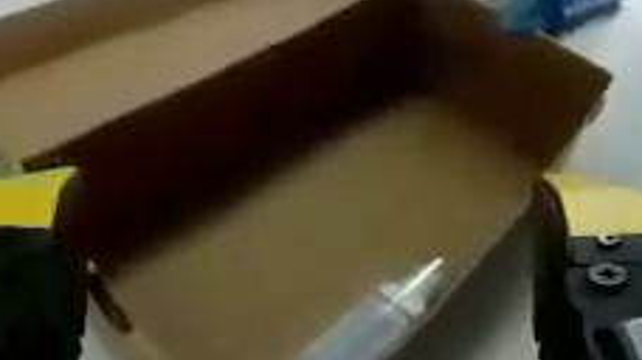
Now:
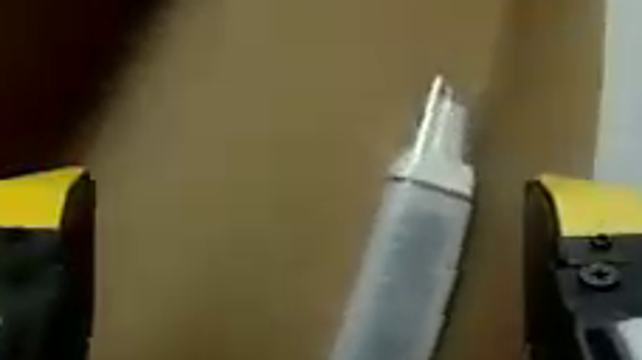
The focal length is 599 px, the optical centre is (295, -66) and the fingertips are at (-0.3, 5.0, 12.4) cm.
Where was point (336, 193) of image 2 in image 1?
[341, 295]
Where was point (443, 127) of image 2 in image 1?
[425, 282]
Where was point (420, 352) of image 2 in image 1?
out of view
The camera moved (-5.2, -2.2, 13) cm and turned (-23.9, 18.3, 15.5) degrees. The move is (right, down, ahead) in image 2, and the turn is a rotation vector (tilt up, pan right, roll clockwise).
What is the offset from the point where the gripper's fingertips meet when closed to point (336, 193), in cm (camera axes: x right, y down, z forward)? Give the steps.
Match in image 1: (341, 295)
Lens distortion: too large to triangulate
Depth by eye ≈ 18.6 cm
Right of the camera ≈ 1.4 cm
Down from the camera ≈ 8.7 cm
From the fingertips = (right, down, depth) - fingertips = (1.4, 8.7, 18.6) - (-0.3, 5.0, 12.4) = (1.7, 3.7, 6.2) cm
Between the fingers? no
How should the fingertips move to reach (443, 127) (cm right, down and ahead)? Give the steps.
Match in image 1: (425, 282)
Lens distortion: too large to triangulate
Depth by eye ≈ 18.5 cm
Right of the camera ≈ 4.9 cm
Down from the camera ≈ 6.4 cm
From the fingertips = (right, down, depth) - fingertips = (4.9, 6.4, 18.5) - (-0.3, 5.0, 12.4) = (5.2, 1.4, 6.1) cm
Between the fingers? no
